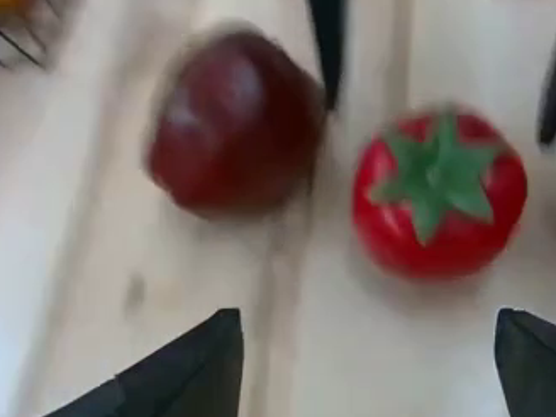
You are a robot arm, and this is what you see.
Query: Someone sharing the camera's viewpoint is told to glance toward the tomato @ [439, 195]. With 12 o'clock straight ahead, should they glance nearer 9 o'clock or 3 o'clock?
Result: 3 o'clock
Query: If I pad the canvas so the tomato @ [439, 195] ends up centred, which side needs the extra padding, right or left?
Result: right
